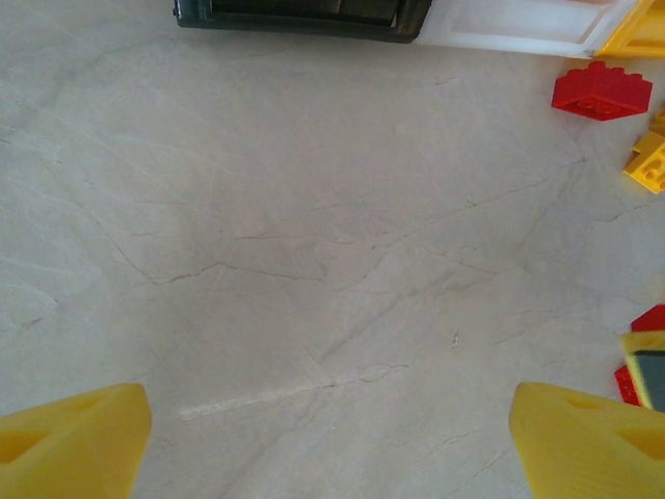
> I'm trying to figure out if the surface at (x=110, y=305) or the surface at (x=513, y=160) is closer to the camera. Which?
surface at (x=110, y=305)
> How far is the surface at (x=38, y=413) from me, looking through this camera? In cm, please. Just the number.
7.5
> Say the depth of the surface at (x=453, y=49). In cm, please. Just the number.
25.3
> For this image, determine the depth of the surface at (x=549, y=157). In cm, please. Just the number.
28.1
